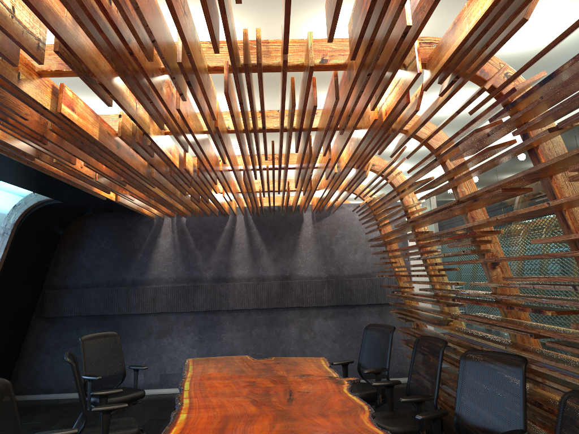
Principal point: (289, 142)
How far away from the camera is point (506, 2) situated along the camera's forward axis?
6.92ft

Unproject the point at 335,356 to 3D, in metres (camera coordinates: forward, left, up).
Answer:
(8.52, -0.78, -3.67)

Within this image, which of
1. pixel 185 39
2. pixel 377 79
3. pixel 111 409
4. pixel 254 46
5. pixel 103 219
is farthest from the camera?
pixel 103 219

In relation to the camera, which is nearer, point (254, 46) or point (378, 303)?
point (254, 46)

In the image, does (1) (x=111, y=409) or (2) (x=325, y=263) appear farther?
(2) (x=325, y=263)

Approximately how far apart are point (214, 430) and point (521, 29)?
12.0 feet

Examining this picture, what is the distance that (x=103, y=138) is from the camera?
4.00 m

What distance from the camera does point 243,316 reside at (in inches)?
341

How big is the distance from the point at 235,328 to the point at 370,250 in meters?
2.75

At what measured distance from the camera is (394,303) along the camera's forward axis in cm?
720

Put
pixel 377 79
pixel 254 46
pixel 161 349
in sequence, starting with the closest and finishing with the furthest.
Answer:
pixel 377 79 < pixel 254 46 < pixel 161 349

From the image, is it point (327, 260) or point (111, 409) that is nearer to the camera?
point (111, 409)

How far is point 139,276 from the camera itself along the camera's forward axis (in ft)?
28.8

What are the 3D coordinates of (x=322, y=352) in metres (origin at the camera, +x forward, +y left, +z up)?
(8.53, -0.56, -3.61)

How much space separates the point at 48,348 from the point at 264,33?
7534 mm

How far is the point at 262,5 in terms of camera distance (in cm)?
327

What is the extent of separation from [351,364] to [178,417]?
17.6ft

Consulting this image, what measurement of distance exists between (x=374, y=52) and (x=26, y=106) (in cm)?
233

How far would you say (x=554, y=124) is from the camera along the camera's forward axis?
9.89 ft

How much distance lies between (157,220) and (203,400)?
5100 mm

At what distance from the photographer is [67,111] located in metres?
3.31

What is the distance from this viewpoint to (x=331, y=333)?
28.3ft

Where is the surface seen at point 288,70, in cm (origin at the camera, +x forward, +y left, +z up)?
(315, 1, 46)
